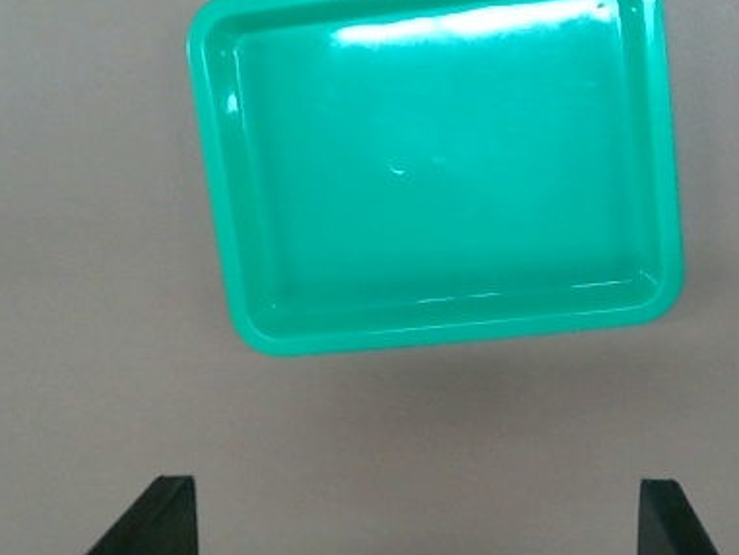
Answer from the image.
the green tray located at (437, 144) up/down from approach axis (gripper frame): Up 0.077 meters
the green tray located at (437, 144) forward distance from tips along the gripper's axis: 0.400 meters
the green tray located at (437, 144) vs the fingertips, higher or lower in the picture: Higher
